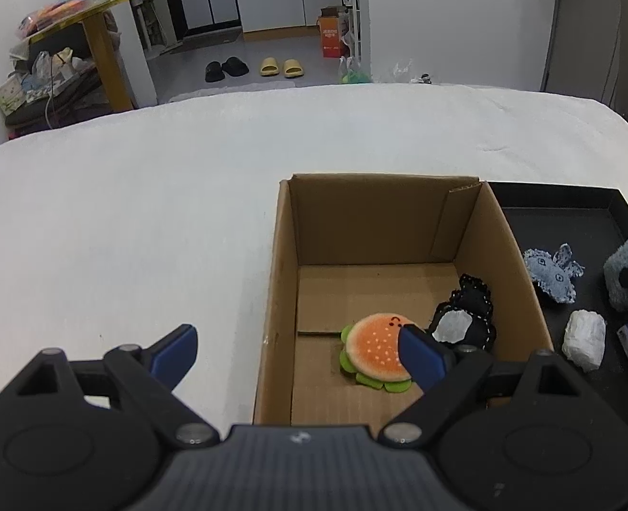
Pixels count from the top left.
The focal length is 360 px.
Q: For this image, determine the depth of the burger plush at x=375, y=348. Use millimeters. A rough figure will do.
A: approx. 231 millimeters
Q: Which one is less deep in the scene, the black pouch at x=466, y=319 or the cardboard box at x=277, y=288?
A: the cardboard box
Q: Next: depth of point x=122, y=38 minus depth of the white wad at x=584, y=339. Use millimeters. A rough figure will do.
A: approx. 1033 millimeters
Q: For this image, determine the depth of point x=514, y=500. Use millimeters. A rough figure will do.
A: approx. 39 millimeters
Q: What's the z-distance of point x=466, y=103 from the camera in millimeters? A rough figure will do.
A: approx. 545 millimeters
Q: Please tell me whether point x=524, y=191 or point x=294, y=276 is farther from the camera.
A: point x=524, y=191
